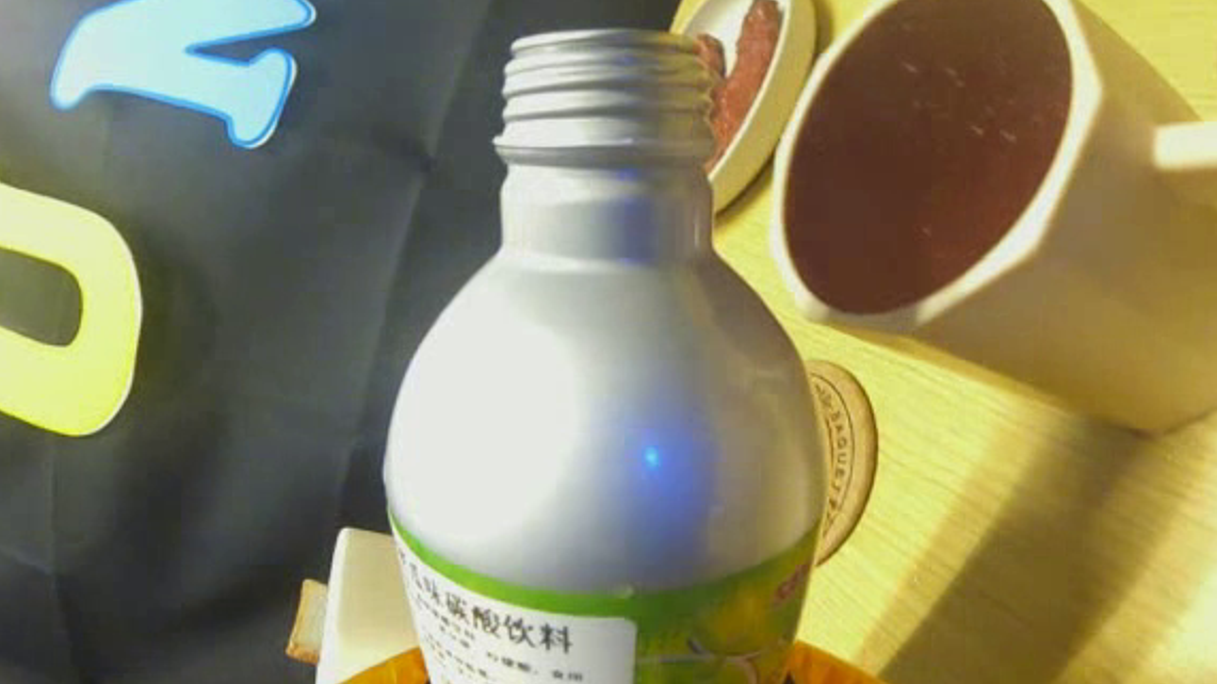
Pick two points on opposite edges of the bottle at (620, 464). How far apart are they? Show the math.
Real size ≈ 5.7 cm
Edge pixels: (384, 464), (823, 464)
Size in the image = 823 − 384 = 439 px
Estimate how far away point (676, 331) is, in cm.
8.1
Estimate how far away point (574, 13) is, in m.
0.60
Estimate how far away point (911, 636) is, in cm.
20.3
